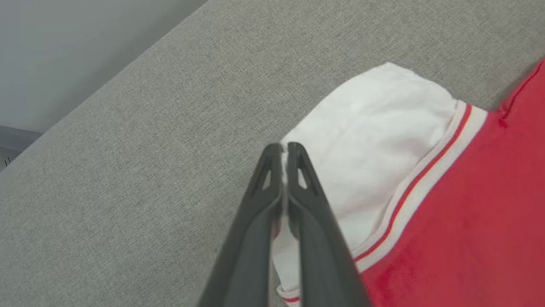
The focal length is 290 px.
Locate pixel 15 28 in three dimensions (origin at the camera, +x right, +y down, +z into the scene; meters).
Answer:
(-0.337, -0.163, 0.353)

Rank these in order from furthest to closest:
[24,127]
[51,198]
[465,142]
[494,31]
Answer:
[24,127]
[51,198]
[494,31]
[465,142]

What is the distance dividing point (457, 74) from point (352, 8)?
0.299ft

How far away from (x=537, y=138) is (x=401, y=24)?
0.380 ft

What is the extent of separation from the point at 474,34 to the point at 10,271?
397 mm

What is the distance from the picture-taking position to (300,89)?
0.687ft

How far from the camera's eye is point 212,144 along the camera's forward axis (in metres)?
0.213

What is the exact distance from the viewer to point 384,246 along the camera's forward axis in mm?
169

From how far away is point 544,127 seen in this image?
175 mm

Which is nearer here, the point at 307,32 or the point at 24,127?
the point at 307,32

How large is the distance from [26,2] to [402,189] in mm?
462

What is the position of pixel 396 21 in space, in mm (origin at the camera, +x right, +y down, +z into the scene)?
(93, -99, 207)

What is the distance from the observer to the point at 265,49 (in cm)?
22.4

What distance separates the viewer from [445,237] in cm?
17.3

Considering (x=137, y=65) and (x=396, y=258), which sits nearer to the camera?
(x=396, y=258)

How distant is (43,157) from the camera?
25.0 cm

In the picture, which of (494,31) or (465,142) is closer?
(465,142)

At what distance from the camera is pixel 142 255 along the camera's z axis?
0.680 ft

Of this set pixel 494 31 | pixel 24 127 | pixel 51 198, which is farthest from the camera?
pixel 24 127

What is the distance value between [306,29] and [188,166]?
5.49 inches

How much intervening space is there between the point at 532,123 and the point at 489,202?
0.060 meters

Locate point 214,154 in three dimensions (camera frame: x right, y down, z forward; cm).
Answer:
(-4.2, 0.1, 21.2)

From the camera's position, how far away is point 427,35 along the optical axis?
7.87 inches
